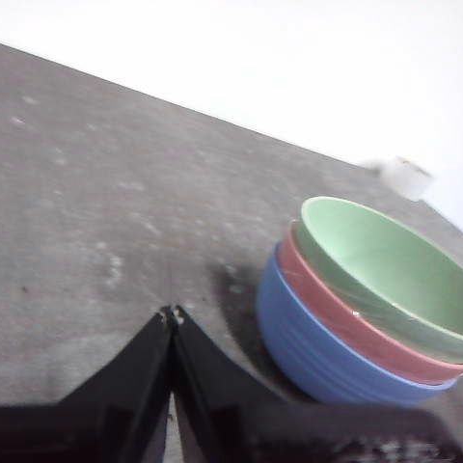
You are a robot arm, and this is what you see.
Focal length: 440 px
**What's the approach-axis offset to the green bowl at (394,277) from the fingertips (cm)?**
21.5 cm

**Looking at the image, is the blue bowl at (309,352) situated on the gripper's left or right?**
right

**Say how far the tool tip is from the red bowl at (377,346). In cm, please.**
16.2 cm

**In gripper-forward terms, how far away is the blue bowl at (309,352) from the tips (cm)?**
11.1 cm

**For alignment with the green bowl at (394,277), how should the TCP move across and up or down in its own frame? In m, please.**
0.185 m right, then 0.092 m down

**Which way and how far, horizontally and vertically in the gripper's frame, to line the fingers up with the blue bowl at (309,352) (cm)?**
8.4 cm right, then 9.1 cm down

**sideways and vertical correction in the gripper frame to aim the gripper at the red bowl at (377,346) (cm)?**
11.4 cm right, then 7.2 cm down

